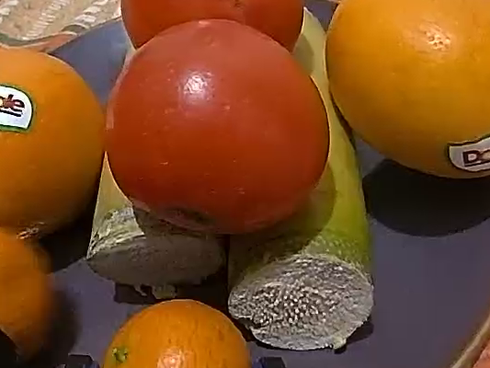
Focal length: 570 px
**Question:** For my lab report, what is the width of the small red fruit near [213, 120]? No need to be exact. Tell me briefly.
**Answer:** The small red fruit near [213, 120] measures 5 cm across.

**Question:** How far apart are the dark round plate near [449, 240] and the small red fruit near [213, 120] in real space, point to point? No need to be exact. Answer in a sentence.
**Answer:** The distance from the dark round plate near [449, 240] to the small red fruit near [213, 120] is 8 cm.

